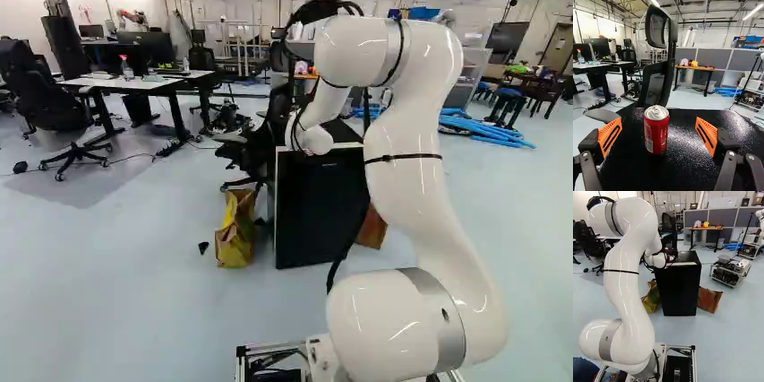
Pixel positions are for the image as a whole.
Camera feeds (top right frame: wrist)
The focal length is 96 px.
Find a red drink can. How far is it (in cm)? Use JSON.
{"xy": [656, 130], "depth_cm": 19.2}
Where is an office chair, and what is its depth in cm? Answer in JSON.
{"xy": [656, 86], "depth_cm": 52.3}
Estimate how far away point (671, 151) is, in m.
0.242
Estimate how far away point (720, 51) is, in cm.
240.8
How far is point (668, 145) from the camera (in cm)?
25.7
